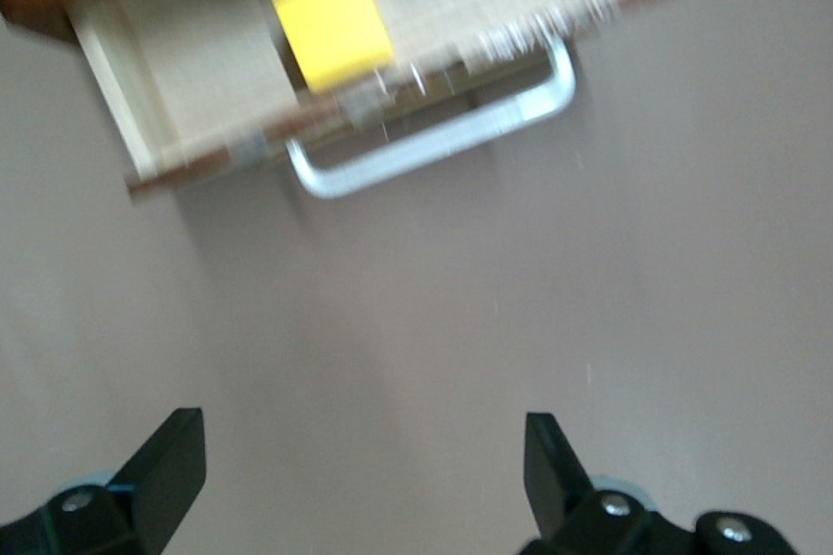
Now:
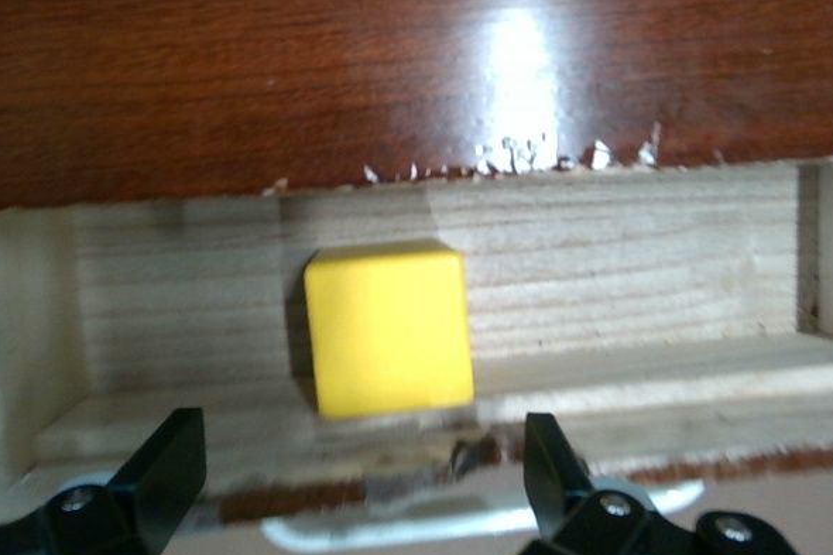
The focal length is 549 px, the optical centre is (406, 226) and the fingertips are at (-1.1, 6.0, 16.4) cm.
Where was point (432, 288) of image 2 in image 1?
out of view
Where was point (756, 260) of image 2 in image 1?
out of view
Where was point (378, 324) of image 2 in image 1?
[325, 25]
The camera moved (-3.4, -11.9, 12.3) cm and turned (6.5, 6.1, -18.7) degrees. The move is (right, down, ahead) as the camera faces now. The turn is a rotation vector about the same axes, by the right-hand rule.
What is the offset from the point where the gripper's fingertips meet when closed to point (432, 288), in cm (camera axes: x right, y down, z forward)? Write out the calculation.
In image 1: out of view, so can't triangulate
Depth ≈ 16.5 cm
Right of the camera = (x − centre x) × depth ÷ focal length = (432 − 406) × 16.5 ÷ 549 = 0.8 cm
Down from the camera = (y − centre y) × depth ÷ focal length = (288 − 226) × 16.5 ÷ 549 = 1.9 cm
From the fingertips = (right, down, depth) − fingertips = (0.8, 1.9, 16.5) − (-1.1, 6.0, 16.4) = (1.9, -4.1, 0.1) cm
Would the fingertips close on that exact spot? no
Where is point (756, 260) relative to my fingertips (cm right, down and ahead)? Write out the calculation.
In image 1: out of view, so can't triangulate
Depth ≈ 23.0 cm
Right of the camera ≈ 14.9 cm
Down from the camera ≈ 1.4 cm
From the fingertips = (right, down, depth) − fingertips = (14.9, 1.4, 23.0) − (-1.1, 6.0, 16.4) = (16.0, -4.6, 6.6) cm
Would the fingertips close on that exact spot? no
